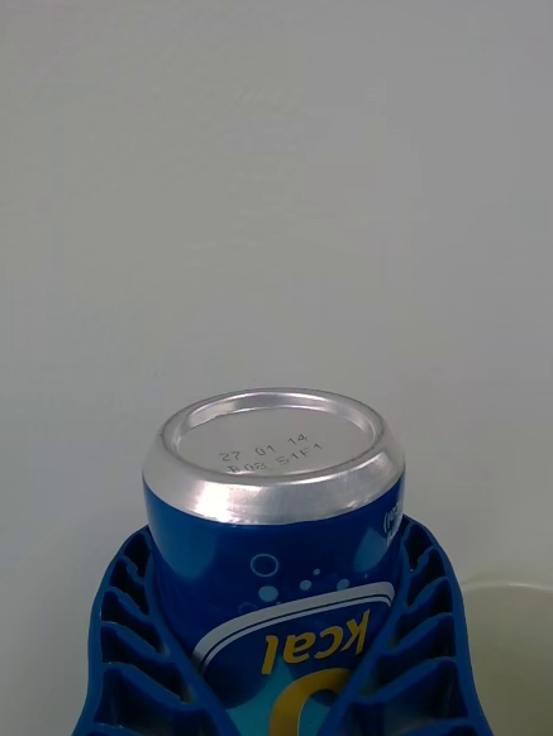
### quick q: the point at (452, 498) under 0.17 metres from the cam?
no

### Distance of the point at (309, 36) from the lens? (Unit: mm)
238 millimetres

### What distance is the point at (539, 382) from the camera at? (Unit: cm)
34.7 centimetres

